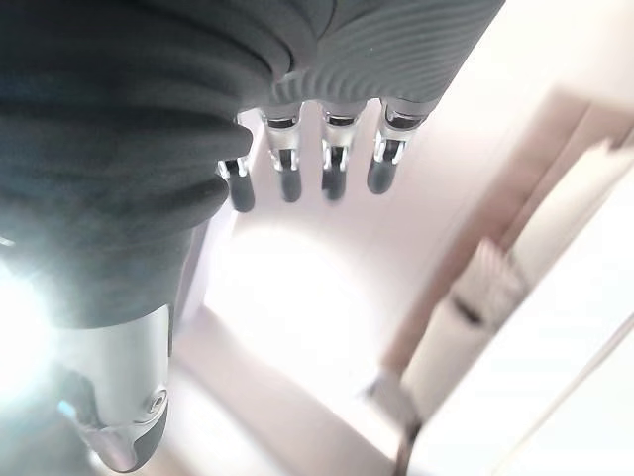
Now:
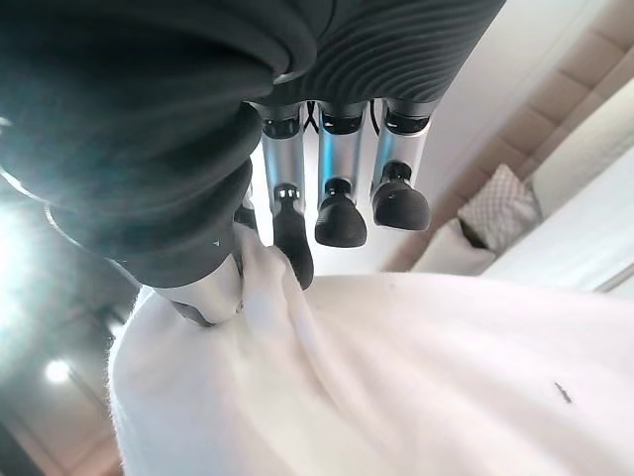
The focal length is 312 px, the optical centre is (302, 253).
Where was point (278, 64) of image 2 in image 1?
on the gripper
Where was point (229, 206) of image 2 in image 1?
on the gripper
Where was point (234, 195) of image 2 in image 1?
on the gripper
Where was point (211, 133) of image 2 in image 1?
on the gripper
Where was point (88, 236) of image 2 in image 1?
moved
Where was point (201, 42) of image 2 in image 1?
on the gripper
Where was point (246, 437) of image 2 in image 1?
out of view
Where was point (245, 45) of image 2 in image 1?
on the gripper
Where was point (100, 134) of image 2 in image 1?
on the gripper
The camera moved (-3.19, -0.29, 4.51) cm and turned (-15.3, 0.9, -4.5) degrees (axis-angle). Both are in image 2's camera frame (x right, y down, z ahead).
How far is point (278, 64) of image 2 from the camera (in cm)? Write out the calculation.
Match in image 1: it moves with the camera, so can't triangulate
Estimated depth ~ 6.1 cm
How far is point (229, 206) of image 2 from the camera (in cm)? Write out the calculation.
Match in image 1: it moves with the camera, so can't triangulate
Estimated depth ~ 7.5 cm
